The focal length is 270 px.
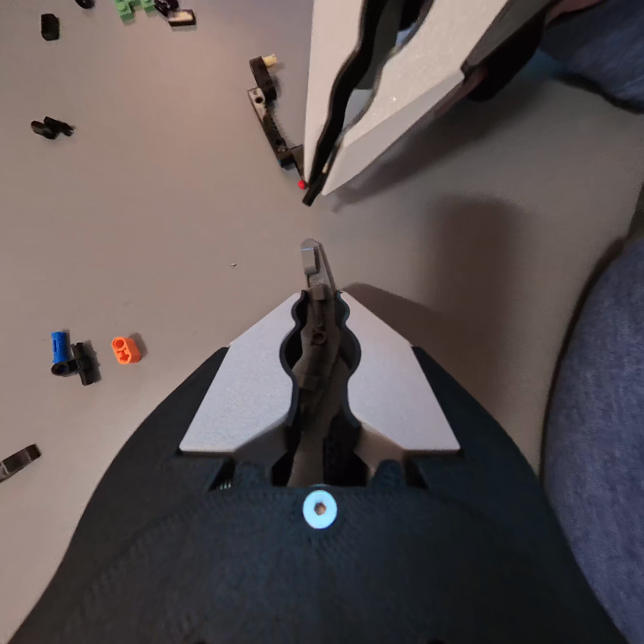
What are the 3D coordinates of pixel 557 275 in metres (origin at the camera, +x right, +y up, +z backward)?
(0.138, 0.027, -0.158)

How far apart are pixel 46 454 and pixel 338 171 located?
20.9 cm

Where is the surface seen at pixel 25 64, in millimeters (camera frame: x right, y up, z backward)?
(-190, 165, -173)

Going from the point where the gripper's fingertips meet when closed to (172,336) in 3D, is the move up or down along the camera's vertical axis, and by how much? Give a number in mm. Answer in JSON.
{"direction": "down", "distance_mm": 24}

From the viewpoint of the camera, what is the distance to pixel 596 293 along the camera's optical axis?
14.2 cm

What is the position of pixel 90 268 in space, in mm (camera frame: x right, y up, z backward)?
(-135, 31, -158)

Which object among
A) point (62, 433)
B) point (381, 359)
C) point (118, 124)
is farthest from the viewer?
point (118, 124)

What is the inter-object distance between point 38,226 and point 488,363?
0.275 m

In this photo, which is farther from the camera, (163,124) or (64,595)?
(163,124)

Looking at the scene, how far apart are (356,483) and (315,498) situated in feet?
0.356

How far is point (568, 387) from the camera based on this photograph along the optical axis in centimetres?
13.8

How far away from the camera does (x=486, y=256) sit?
0.522 ft

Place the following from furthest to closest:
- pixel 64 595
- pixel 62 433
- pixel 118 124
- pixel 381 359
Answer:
pixel 118 124 → pixel 62 433 → pixel 381 359 → pixel 64 595

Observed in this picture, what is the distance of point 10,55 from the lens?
17.4 centimetres

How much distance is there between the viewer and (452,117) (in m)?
0.169

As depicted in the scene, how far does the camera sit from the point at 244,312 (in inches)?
6.12

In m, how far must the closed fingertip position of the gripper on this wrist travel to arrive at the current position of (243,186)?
0.083

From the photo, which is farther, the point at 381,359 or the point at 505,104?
the point at 505,104

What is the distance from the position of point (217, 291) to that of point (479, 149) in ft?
0.595

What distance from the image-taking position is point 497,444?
64mm

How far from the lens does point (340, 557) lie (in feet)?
0.143

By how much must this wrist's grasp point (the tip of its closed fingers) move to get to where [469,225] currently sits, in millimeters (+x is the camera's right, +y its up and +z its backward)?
(88, 42, -10)

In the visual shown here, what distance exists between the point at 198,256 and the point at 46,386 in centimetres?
11.0

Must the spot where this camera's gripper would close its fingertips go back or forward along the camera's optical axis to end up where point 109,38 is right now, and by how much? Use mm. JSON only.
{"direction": "forward", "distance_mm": 24}

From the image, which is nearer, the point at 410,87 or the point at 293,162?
the point at 410,87

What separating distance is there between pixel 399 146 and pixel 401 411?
16.6 cm

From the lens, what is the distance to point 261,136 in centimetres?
16.8
